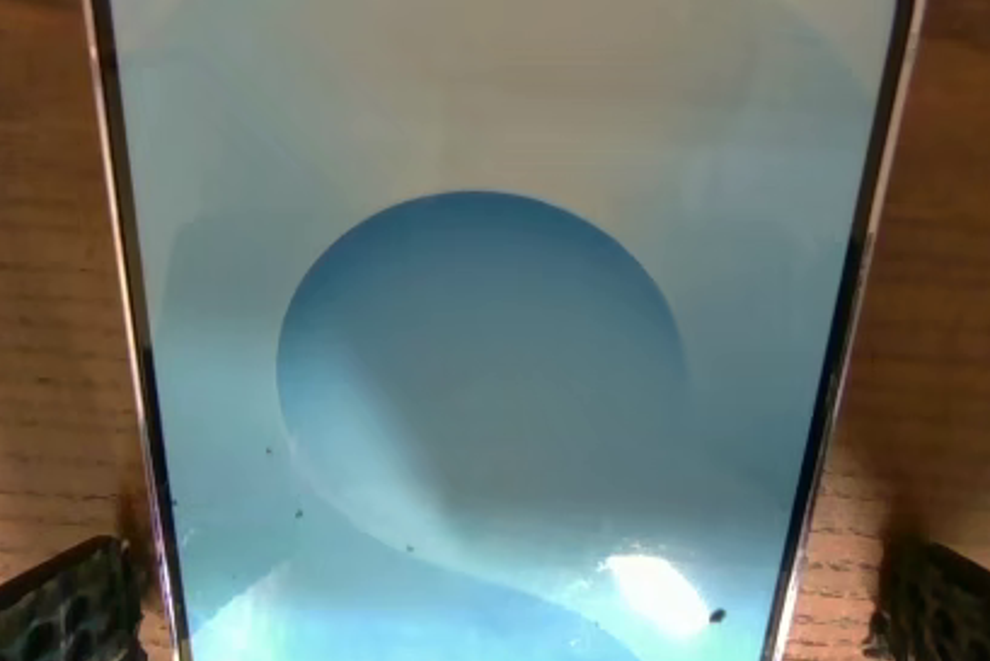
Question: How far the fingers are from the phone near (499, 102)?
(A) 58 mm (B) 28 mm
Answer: (A) 58 mm

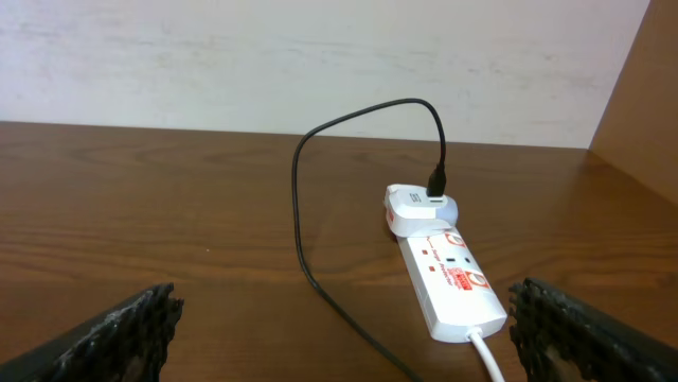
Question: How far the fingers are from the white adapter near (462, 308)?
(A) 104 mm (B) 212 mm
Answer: (B) 212 mm

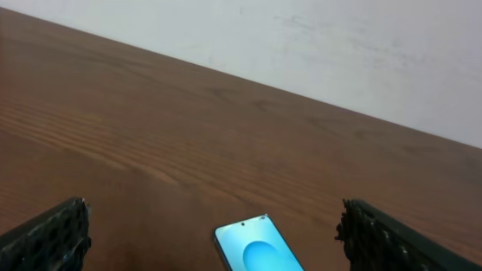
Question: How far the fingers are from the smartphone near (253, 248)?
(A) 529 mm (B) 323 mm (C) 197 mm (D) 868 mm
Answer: (C) 197 mm

